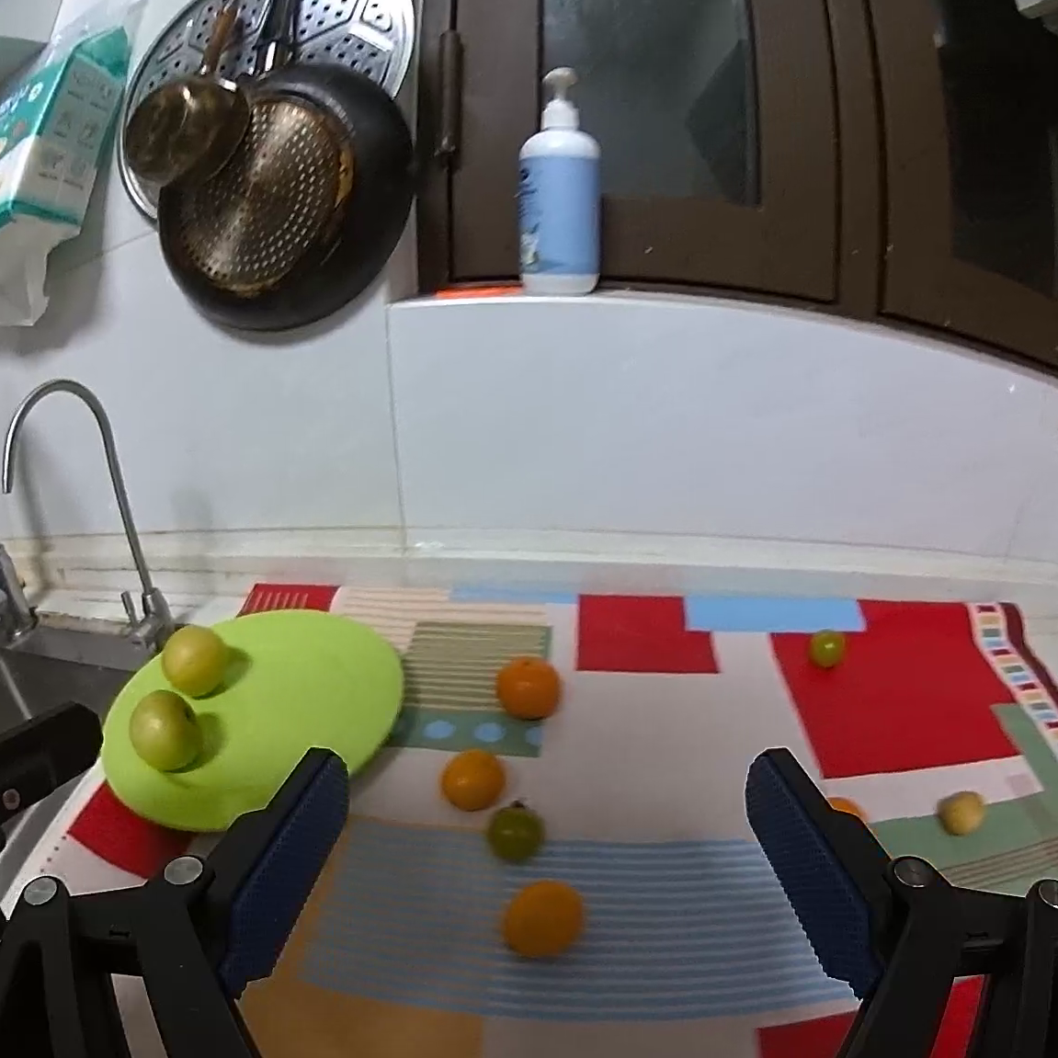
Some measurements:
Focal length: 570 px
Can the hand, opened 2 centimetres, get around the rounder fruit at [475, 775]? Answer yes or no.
No.
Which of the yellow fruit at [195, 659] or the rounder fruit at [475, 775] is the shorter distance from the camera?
The rounder fruit.
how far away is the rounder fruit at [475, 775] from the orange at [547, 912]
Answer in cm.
8.9 centimetres.
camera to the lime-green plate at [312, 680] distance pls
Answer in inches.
14.5 inches.
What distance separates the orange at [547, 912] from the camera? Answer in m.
0.207 metres.
